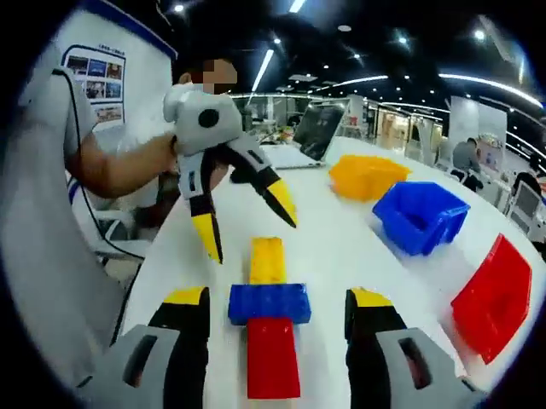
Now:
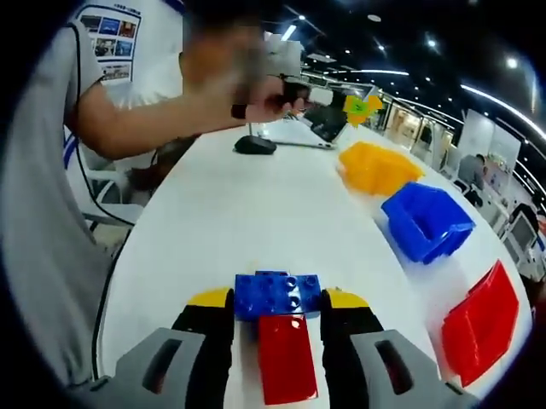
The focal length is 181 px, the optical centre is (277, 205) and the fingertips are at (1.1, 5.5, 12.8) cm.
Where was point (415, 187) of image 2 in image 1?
[402, 186]
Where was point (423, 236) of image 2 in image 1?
[415, 229]
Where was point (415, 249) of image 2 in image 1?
[411, 242]
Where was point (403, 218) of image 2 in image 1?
[395, 217]
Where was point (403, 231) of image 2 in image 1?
[396, 229]
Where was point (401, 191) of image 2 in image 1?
[389, 192]
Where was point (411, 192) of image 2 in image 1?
[399, 191]
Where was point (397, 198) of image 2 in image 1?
[387, 200]
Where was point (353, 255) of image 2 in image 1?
[350, 260]
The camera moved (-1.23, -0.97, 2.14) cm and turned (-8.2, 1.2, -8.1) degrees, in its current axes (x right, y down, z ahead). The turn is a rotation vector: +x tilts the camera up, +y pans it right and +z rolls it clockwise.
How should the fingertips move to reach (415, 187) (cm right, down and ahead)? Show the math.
Match in image 1: (402, 186)
Lens distortion: too large to triangulate
Depth by eye ≈ 23.4 cm
Right of the camera ≈ 23.1 cm
Down from the camera ≈ -3.0 cm
From the fingertips = (right, down, depth) - fingertips = (23.1, -3.0, 23.4) - (1.1, 5.5, 12.8) = (22.0, -8.5, 10.6) cm
Between the fingers? no
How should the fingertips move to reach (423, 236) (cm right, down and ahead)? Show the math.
Match in image 1: (415, 229)
Lens distortion: too large to triangulate
Depth by eye ≈ 18.0 cm
Right of the camera ≈ 19.6 cm
Down from the camera ≈ 4.1 cm
From the fingertips = (right, down, depth) - fingertips = (19.6, 4.1, 18.0) - (1.1, 5.5, 12.8) = (18.5, -1.4, 5.2) cm
Between the fingers? no
